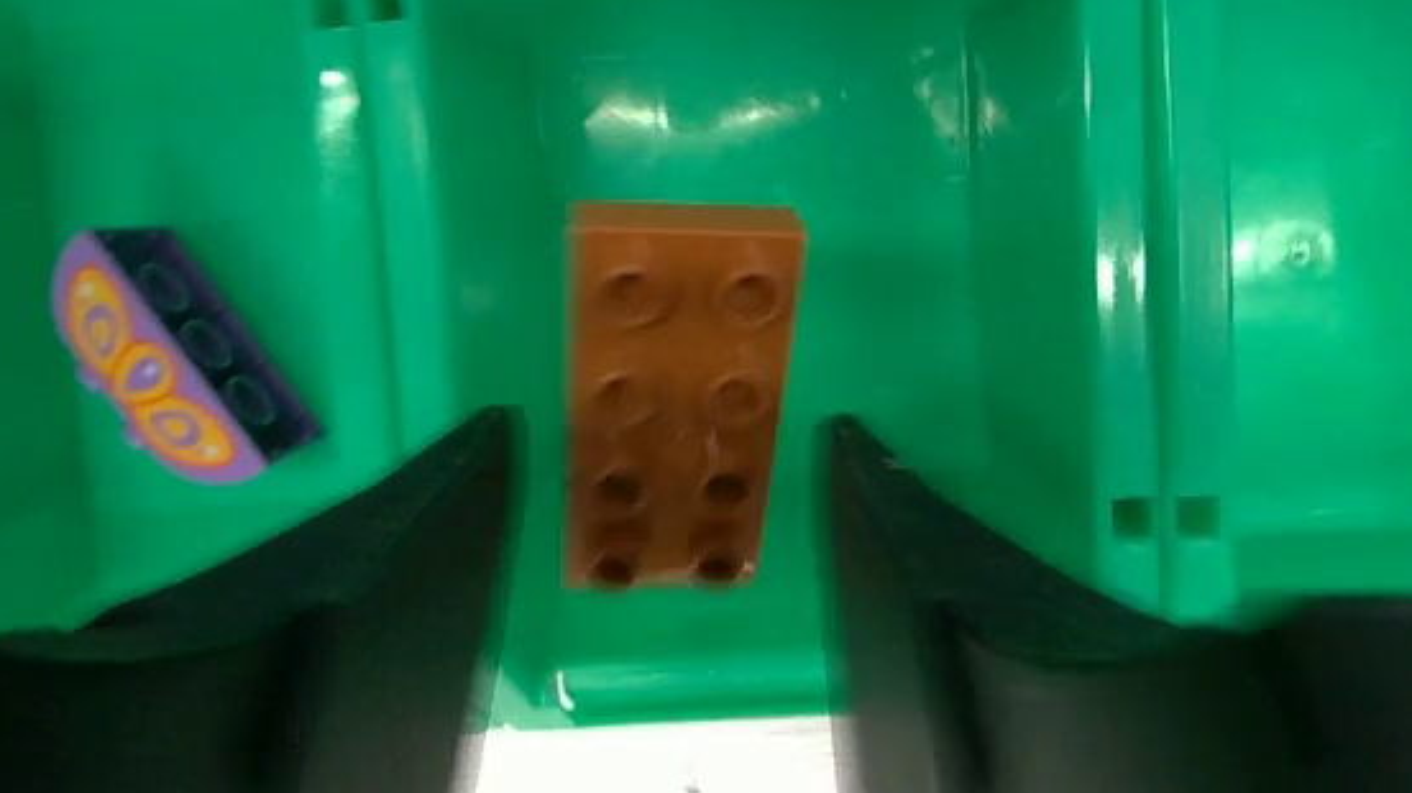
Q: If the arm is centered on the orange-brown brick @ x=676, y=395 and needs to be centered on the purple brick @ x=167, y=359, does it move right or left in the camera view?
A: Left
Q: Would sliding the orange-brown brick @ x=676, y=395 a little leftward in the image bring it nearer to the purple brick @ x=167, y=359?
A: Yes
Q: If the camera faces along -z, as in OpenGL, which would have the larger z coordinate, the orange-brown brick @ x=676, y=395 or the purple brick @ x=167, y=359?
A: The orange-brown brick
